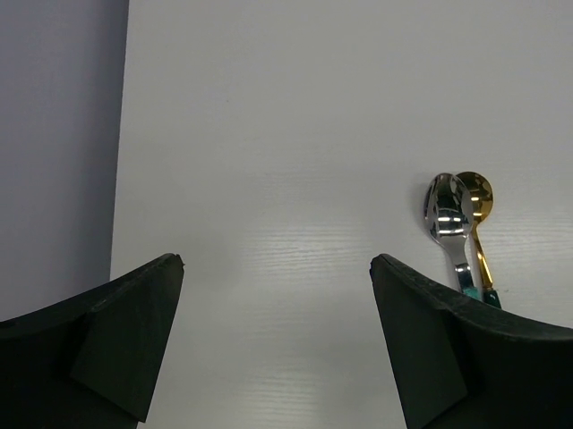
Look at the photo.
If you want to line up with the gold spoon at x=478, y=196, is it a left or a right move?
Right, no doubt.
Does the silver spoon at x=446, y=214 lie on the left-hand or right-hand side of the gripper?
Looks like right.
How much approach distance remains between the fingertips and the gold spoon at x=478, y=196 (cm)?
Around 11.5 cm forward.
